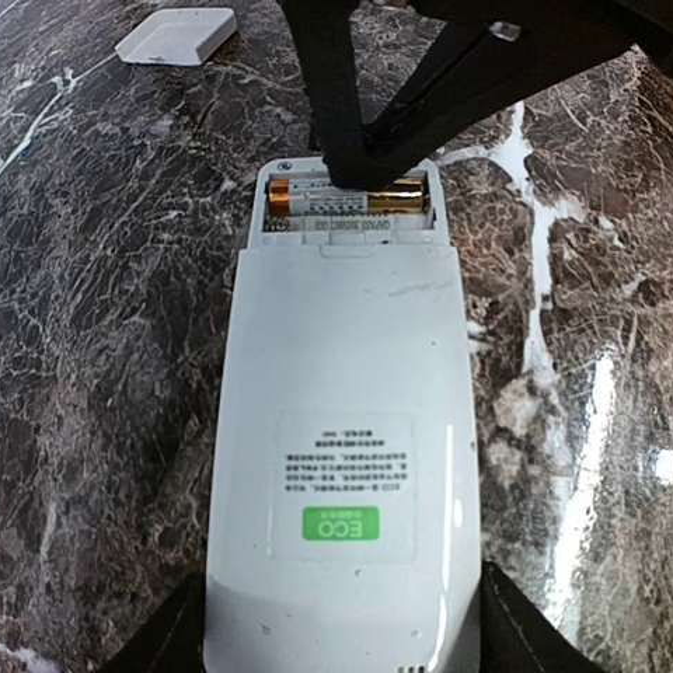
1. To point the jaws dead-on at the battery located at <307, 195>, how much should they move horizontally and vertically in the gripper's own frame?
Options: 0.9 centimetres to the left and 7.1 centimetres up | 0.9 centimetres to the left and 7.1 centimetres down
0.9 centimetres to the left and 7.1 centimetres up
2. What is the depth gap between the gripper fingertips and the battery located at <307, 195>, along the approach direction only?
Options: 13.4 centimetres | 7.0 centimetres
7.0 centimetres
